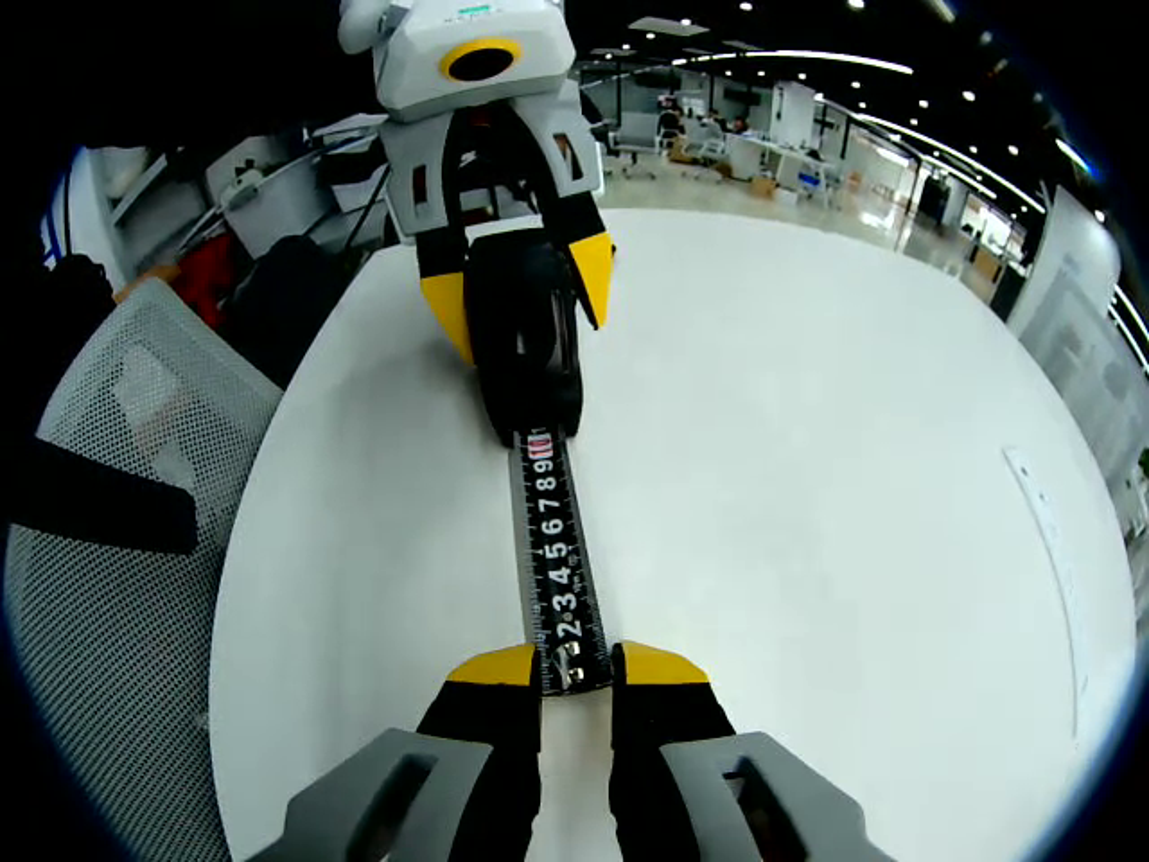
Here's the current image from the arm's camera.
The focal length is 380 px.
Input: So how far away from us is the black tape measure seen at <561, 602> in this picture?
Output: Maybe 0.128 meters.
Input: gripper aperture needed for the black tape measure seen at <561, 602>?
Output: That'd be about 0.024 meters.
